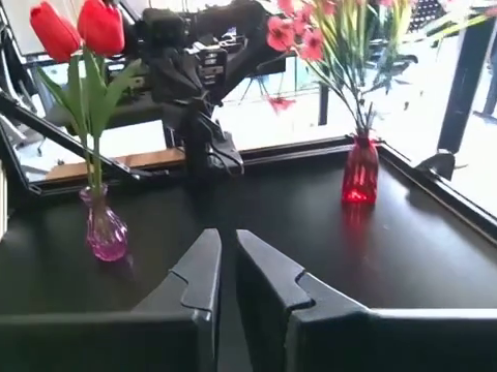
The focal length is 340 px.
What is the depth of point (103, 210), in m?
0.461
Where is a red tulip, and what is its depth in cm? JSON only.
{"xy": [55, 31], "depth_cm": 28.8}
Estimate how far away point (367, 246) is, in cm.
45.7
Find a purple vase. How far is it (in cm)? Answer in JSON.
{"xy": [106, 226], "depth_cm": 47.1}
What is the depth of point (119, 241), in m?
0.488
